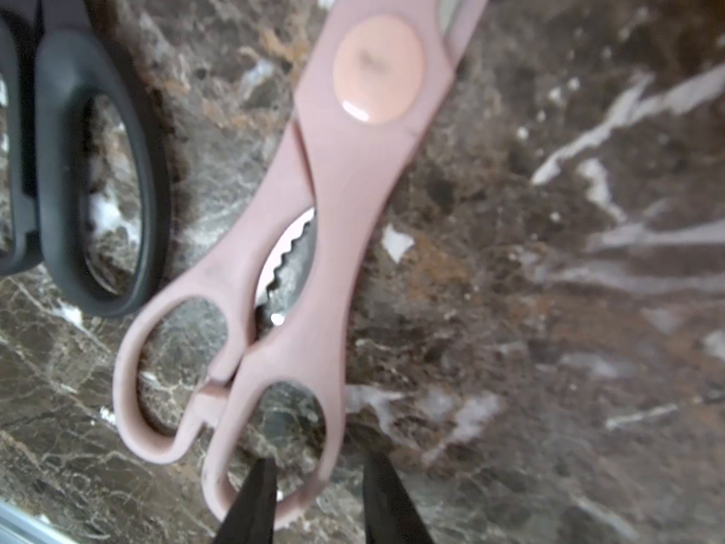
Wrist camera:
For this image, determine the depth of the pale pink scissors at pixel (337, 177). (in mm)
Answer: It's 75 mm away.
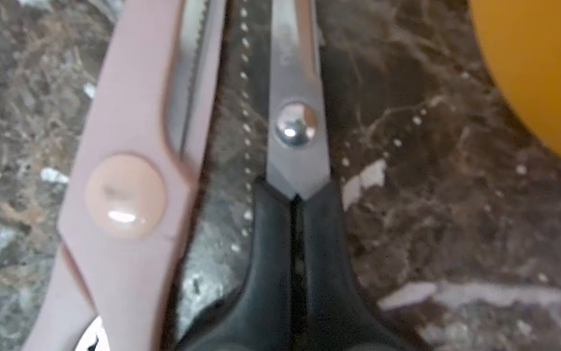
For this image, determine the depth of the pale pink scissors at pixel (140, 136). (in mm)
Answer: It's 86 mm away.
